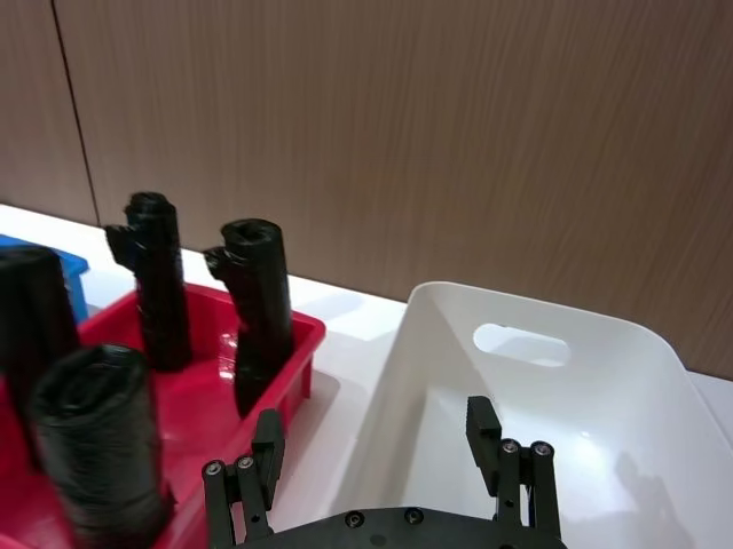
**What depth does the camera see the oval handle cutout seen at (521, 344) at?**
Roughly 37.3 centimetres.

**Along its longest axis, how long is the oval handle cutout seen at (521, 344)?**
Roughly 8.0 centimetres.

